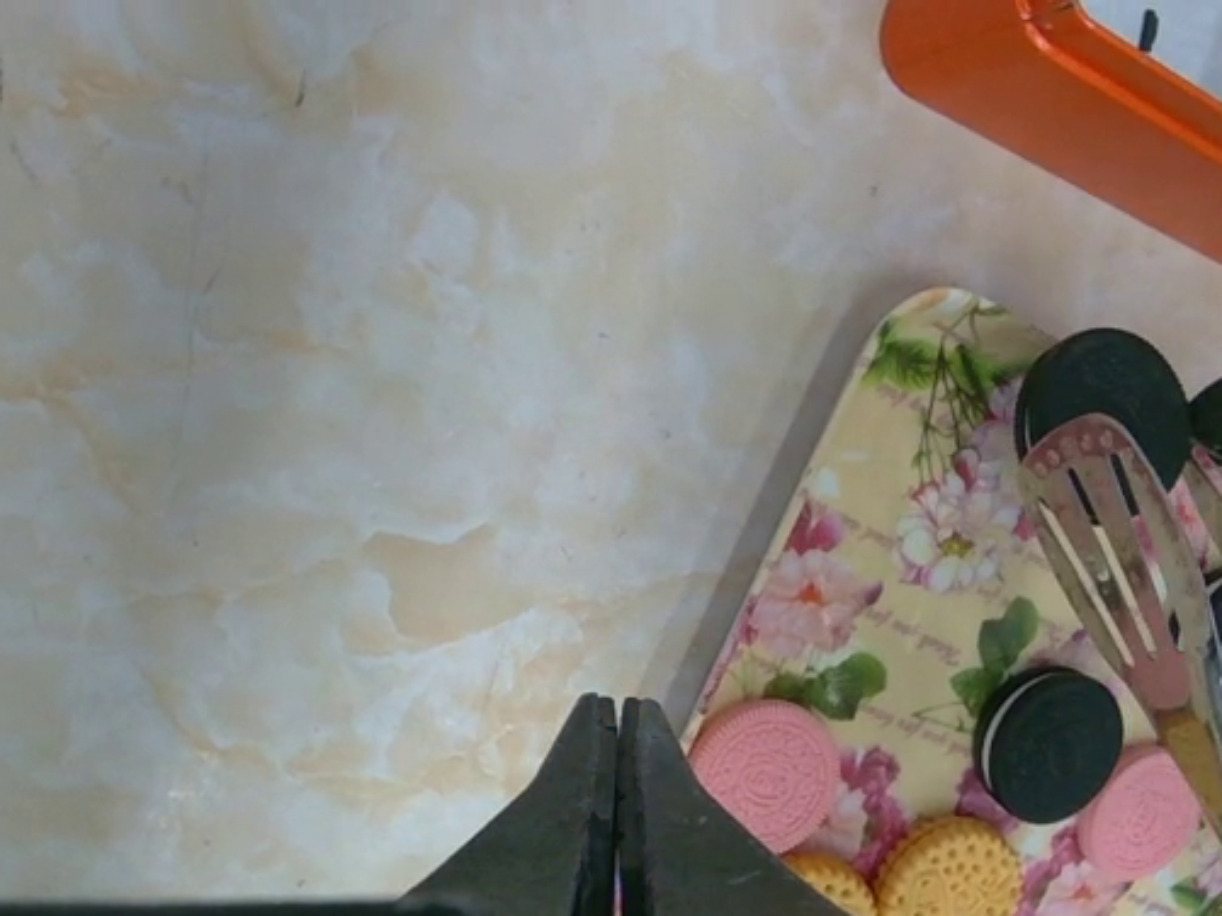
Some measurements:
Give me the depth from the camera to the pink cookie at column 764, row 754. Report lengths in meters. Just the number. 0.28
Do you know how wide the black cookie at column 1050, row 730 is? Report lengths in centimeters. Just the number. 4
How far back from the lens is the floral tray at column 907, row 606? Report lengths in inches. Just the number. 11
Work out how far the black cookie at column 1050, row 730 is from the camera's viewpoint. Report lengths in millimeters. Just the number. 300
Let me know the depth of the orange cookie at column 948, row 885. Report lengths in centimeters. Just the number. 30
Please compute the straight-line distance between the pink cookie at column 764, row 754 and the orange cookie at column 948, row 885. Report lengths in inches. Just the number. 3
